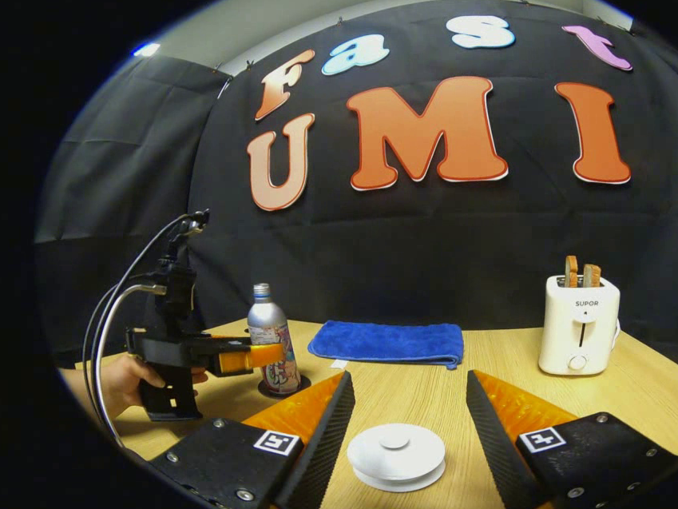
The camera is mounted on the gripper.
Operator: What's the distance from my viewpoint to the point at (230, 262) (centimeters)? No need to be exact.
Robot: 94 centimeters.
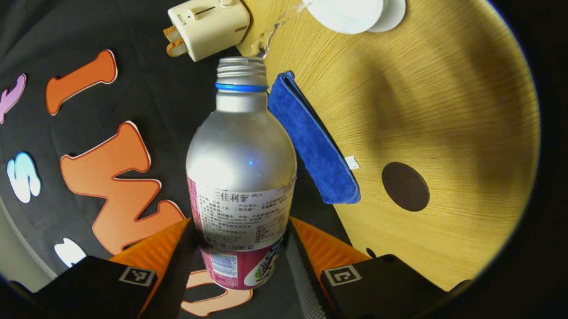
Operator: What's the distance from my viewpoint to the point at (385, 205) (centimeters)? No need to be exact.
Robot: 30 centimeters.
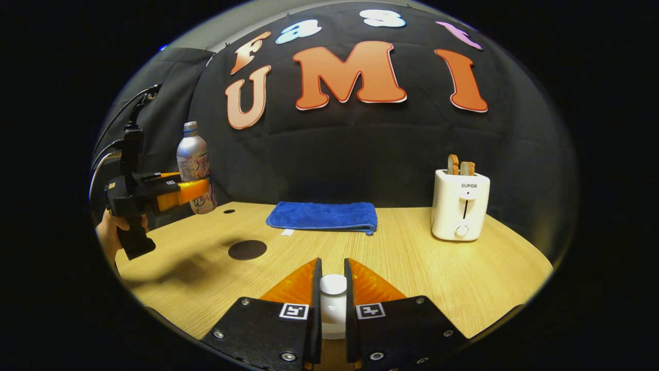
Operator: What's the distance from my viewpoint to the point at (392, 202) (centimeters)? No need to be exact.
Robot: 53 centimeters.
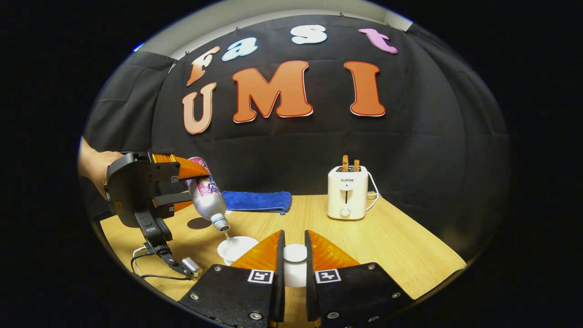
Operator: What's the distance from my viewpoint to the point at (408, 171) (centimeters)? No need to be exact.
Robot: 49 centimeters.
